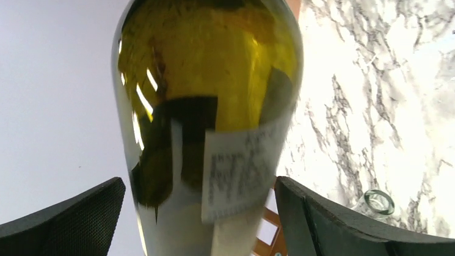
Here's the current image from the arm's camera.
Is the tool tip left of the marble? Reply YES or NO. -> YES
